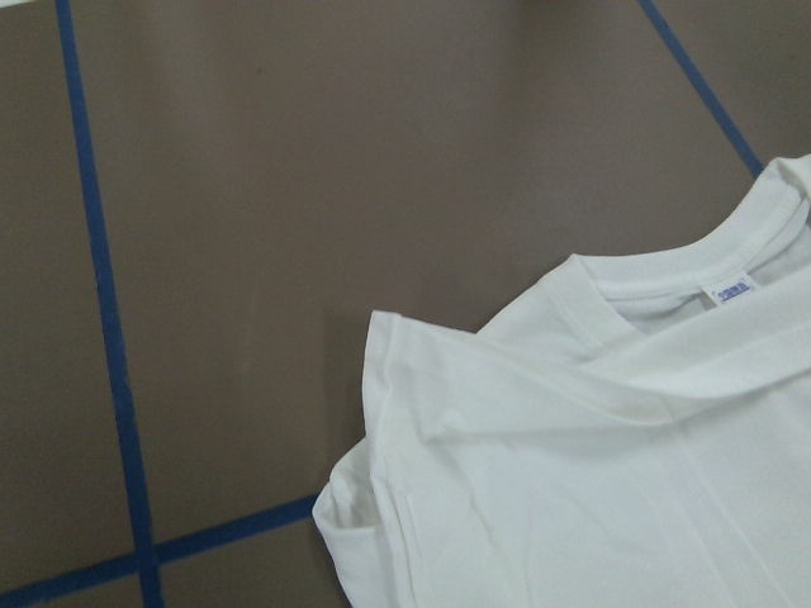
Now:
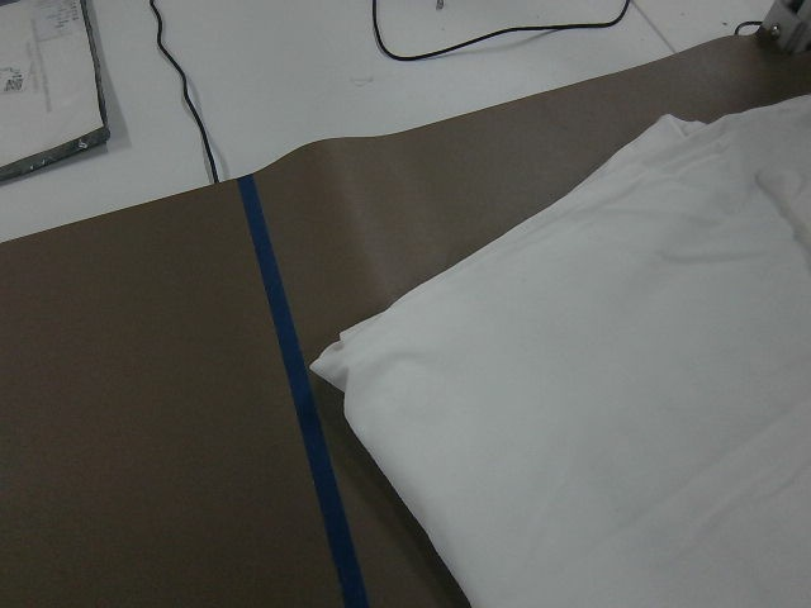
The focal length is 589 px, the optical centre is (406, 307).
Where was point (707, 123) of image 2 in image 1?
out of view
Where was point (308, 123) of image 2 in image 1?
out of view
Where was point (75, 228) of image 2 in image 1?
out of view
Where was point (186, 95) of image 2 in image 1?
out of view
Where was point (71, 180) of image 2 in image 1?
out of view
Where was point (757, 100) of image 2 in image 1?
out of view
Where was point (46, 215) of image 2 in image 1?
out of view
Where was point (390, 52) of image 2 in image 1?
out of view
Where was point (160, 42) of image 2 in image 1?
out of view
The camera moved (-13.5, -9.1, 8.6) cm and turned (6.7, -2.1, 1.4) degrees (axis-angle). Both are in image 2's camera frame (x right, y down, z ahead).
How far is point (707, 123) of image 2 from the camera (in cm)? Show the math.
Same point in image 1: out of view, so can't triangulate
Depth ≈ 37.2 cm
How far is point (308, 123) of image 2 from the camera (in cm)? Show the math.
Same point in image 1: out of view, so can't triangulate
Depth ≈ 52.9 cm
